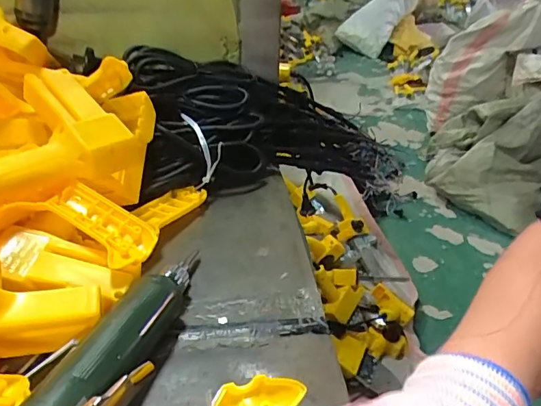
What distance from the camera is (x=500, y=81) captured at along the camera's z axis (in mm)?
2549

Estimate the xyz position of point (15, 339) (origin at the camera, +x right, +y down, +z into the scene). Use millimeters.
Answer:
(-169, 90, 315)

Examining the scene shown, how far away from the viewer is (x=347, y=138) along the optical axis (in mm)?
672

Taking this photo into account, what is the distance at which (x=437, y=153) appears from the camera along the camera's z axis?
2134 millimetres

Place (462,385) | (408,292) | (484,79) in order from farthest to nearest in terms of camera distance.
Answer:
1. (484,79)
2. (408,292)
3. (462,385)

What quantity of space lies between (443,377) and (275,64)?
678 millimetres

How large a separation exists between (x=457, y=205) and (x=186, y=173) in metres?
1.639

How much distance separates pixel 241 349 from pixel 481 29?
8.740 feet

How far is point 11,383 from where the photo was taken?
27.7cm

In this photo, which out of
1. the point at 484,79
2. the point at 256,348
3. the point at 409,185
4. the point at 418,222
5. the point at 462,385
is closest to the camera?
the point at 462,385

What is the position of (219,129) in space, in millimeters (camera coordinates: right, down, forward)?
(-60, -86, 552)

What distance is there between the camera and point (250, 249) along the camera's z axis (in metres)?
0.452

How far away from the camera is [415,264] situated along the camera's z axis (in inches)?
64.28

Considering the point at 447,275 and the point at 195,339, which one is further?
the point at 447,275

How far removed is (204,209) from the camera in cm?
51.8

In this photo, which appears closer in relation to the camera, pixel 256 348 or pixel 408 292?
pixel 256 348

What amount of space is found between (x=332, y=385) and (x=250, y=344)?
0.218ft

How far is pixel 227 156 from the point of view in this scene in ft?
1.761

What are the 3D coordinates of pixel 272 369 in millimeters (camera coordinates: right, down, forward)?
(1, 115, 330)

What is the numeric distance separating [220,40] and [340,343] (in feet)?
2.640

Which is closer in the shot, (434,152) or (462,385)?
(462,385)

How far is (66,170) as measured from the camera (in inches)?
15.73

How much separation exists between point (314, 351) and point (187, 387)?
0.092m
